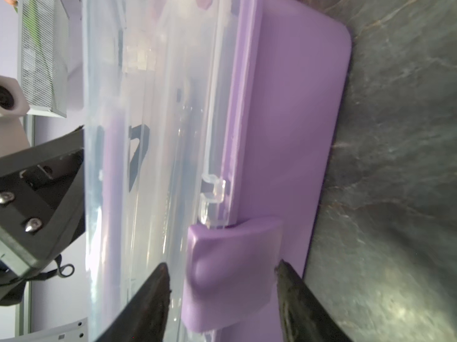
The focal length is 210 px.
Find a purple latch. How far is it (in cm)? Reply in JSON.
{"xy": [228, 244], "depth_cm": 8.9}
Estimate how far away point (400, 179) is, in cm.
9.2
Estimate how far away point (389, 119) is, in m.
0.096
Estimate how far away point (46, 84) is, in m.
0.490
